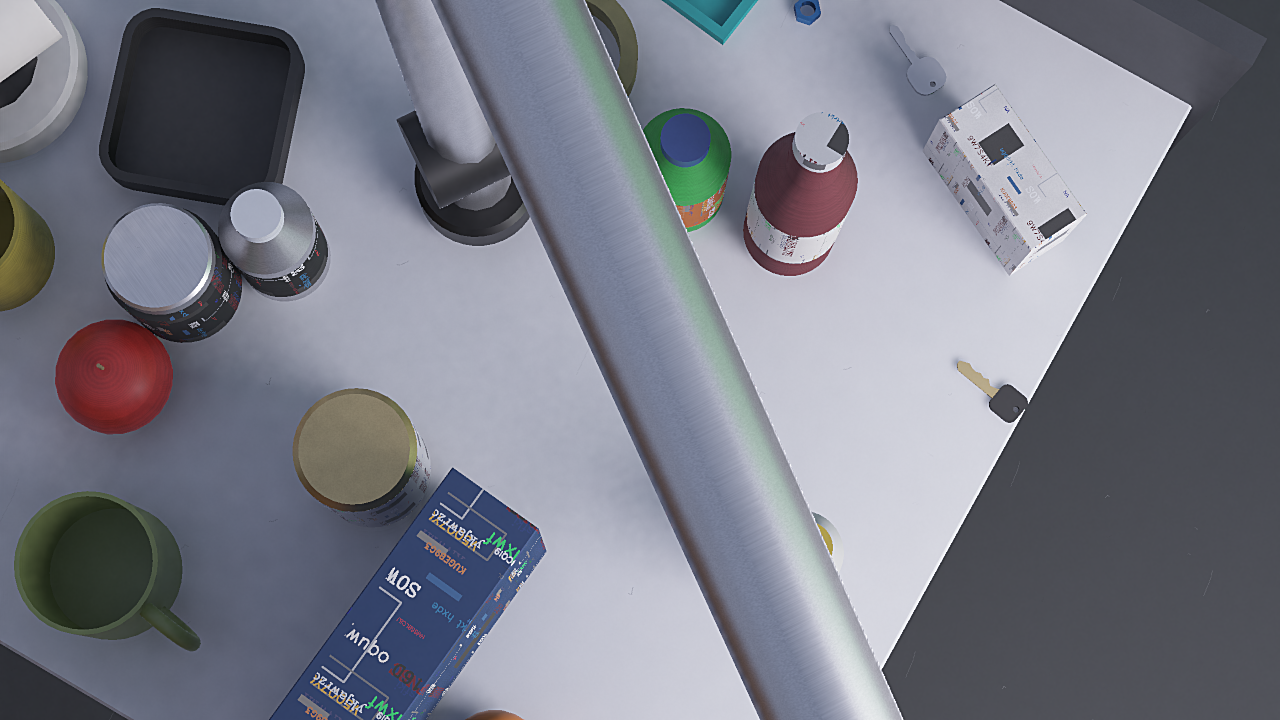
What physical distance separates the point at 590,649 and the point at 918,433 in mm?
252

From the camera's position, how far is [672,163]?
134.2cm

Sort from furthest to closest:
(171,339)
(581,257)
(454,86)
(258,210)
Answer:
(171,339) → (258,210) → (454,86) → (581,257)

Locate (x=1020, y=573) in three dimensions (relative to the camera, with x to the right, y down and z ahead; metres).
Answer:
(0.354, 0.199, 2.073)

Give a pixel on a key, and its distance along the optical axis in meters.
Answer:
(998,396), 1.436 meters

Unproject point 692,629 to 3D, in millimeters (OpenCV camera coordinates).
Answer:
(33, 171, 1412)

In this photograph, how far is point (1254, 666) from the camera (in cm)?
206.1

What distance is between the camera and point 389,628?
1246 mm

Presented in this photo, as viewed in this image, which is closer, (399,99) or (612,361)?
(612,361)

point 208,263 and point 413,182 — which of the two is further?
point 413,182

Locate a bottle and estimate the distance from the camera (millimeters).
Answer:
[274,241], 1340 millimeters

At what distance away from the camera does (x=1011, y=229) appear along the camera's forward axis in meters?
1.387

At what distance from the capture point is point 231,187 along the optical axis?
1.453 meters

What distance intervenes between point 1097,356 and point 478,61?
1.472m

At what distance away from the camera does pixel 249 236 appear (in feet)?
4.340

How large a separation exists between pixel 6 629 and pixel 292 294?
10.92 inches

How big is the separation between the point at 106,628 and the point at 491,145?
1.210 feet

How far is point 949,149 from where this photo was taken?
1.407 meters

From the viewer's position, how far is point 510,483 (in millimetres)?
1426
